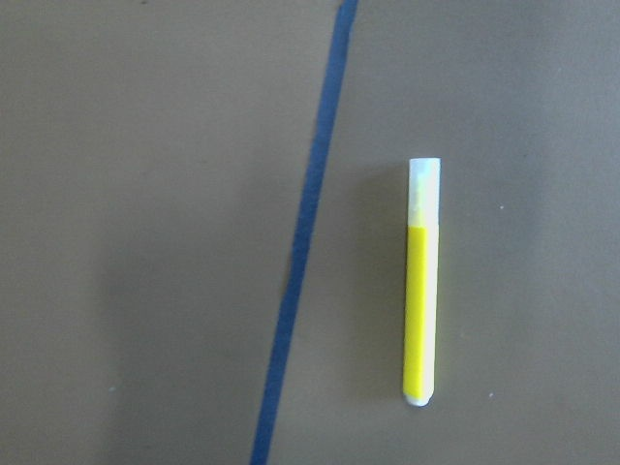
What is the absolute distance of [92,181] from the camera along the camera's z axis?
25.5 centimetres

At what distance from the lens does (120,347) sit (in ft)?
0.861

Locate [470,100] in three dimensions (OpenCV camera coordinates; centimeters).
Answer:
(8.5, -7.0, 23.8)

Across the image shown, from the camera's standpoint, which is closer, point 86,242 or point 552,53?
point 552,53

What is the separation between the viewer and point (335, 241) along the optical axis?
24.9 cm

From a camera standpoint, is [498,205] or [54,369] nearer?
[498,205]

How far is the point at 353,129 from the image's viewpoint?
9.58 inches

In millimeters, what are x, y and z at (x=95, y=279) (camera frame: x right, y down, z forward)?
(-125, 28, 260)

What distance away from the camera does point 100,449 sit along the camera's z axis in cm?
26.9

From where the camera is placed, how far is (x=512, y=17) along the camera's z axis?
0.765 ft

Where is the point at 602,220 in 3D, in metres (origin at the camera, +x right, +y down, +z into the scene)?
(0.156, -0.006, 0.240)

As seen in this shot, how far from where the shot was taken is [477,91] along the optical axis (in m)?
0.238

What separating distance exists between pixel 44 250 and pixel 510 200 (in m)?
0.265

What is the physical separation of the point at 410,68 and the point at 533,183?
90mm

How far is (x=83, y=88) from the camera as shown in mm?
250

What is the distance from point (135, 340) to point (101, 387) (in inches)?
1.42

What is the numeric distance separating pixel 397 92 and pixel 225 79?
0.308 feet

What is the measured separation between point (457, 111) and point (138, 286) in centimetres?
20.3

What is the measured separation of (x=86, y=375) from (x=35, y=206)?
0.339 feet

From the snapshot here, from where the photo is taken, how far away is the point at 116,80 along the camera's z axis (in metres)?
0.249

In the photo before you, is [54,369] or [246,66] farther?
[54,369]
